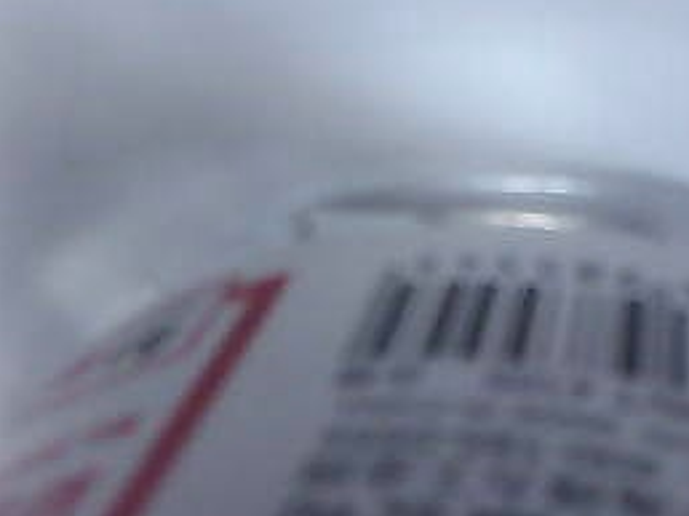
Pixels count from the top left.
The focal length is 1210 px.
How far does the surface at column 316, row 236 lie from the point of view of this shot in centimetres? ~8.7 centimeters
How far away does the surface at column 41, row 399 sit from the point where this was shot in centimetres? ~9.6 centimeters
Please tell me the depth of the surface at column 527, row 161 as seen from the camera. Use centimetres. ~8.1 centimeters
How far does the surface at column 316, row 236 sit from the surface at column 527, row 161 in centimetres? ~1.6 centimeters
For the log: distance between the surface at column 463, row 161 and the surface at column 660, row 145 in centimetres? ~1.4 centimeters
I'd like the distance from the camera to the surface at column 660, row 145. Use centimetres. ~7.9 centimeters
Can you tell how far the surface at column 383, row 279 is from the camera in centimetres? ~7.9 centimeters
